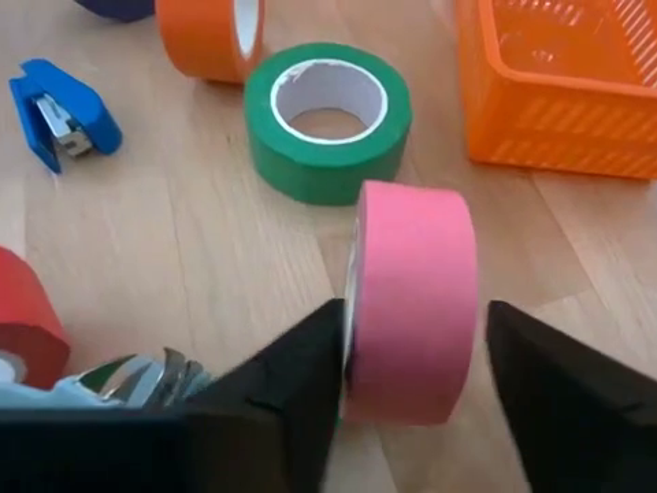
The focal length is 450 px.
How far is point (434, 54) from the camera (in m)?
0.216
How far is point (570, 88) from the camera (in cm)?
13.3
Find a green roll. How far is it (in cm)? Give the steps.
Position in the image: (322, 76)
Opposite edges: (247, 124), (409, 124)
Size in pixels = 409 - 247 = 162 px
Actual size ≈ 5.7 cm
Distance from the camera = focal length · actual size / size in pixels = 450 · 5.7 / 162 = 15.8 cm
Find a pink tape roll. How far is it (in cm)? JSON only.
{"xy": [411, 288], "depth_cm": 9.0}
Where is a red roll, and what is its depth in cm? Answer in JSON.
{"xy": [3, 326], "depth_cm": 9.6}
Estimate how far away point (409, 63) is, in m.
0.211
